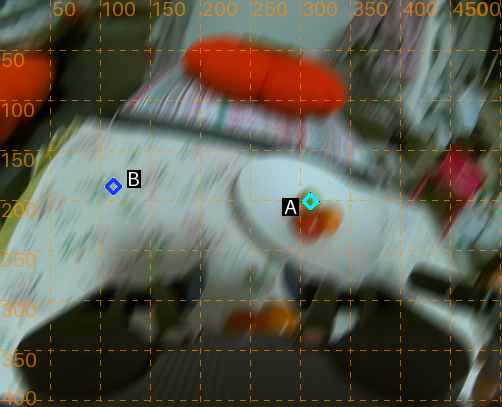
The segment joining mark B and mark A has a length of 26 centimeters.
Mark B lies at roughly 26 centimeters from the camera.
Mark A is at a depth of 31 centimeters.
